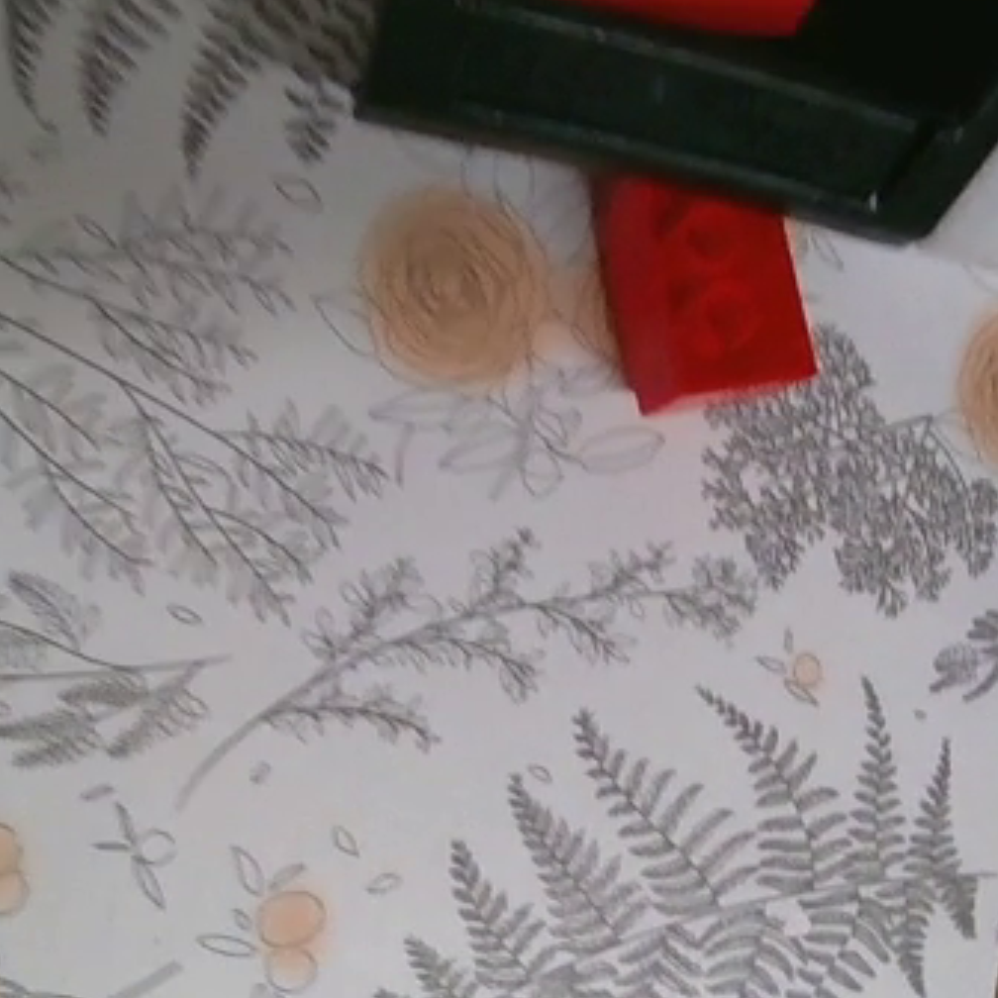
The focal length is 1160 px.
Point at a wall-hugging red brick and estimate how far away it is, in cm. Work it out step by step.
Position in the image: (705, 292)
Endpoints: (606, 297), (793, 264)
Apparent size = sqrt((793 - 606)**2 + (297 - 264)**2) = 190 px
Actual size ~ 3.8 cm
Distance = focal length * actual size / apparent size = 1160 * 3.8 / 190 = 23.2 cm
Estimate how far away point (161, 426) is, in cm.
21.7
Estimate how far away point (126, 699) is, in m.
0.22
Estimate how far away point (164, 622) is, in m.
0.22
